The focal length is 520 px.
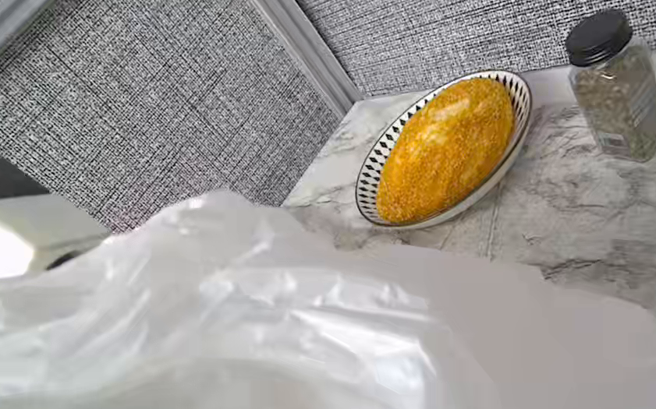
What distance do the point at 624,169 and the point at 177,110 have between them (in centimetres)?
59.8

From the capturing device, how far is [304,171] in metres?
0.911

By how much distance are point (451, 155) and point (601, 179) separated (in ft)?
0.432

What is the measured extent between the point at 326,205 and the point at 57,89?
1.223 feet

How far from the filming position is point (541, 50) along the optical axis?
61.3 centimetres

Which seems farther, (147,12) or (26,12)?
(147,12)

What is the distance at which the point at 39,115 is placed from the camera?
0.703 m

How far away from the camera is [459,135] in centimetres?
49.8

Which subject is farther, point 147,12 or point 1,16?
point 147,12

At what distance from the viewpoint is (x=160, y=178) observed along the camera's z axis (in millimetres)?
784

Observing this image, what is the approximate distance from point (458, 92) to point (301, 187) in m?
0.336

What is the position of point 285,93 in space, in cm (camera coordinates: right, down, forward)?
(-6.8, -16.6, 88.8)

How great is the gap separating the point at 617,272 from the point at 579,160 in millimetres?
132

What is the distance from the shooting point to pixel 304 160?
0.911 metres

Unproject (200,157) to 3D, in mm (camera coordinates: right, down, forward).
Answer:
(-191, -62, 813)

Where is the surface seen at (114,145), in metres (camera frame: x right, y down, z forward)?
(-0.292, -0.072, 0.749)

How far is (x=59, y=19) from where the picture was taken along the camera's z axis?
28.15 inches

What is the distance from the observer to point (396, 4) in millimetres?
719

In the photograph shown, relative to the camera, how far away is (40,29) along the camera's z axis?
705 millimetres

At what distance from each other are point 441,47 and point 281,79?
0.281 meters
